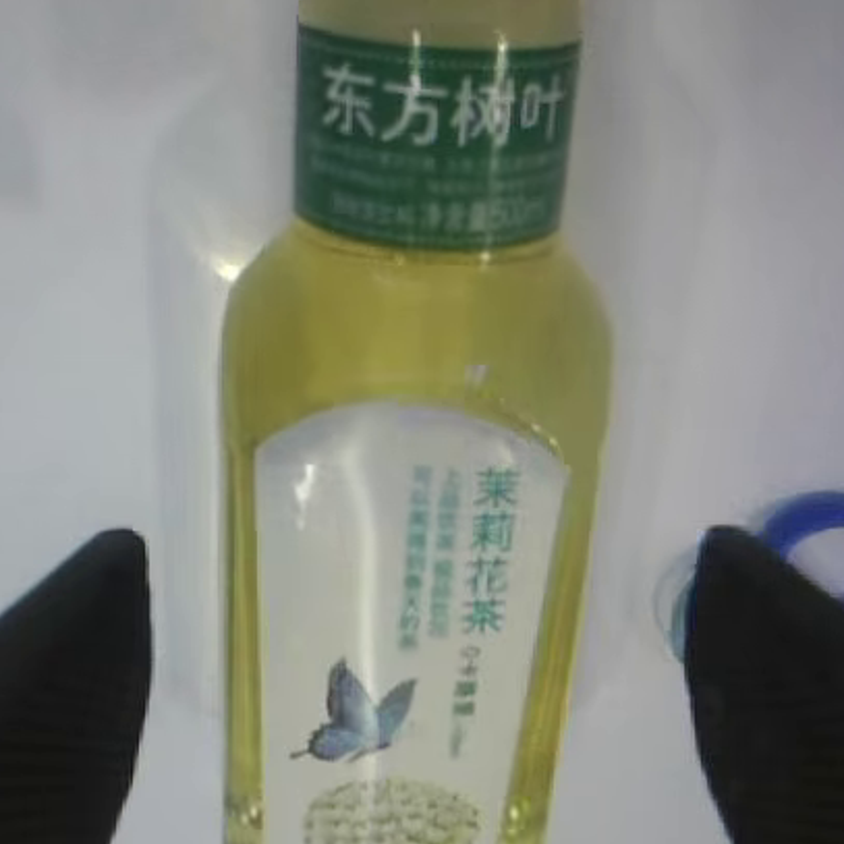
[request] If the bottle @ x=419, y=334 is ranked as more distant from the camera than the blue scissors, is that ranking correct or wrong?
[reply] wrong
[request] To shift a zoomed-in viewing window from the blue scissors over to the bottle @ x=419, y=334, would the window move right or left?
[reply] left
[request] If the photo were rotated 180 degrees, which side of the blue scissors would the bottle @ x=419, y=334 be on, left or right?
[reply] right
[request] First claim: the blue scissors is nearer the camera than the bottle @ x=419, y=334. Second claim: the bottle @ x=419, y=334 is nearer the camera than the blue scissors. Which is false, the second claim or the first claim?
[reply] the first claim
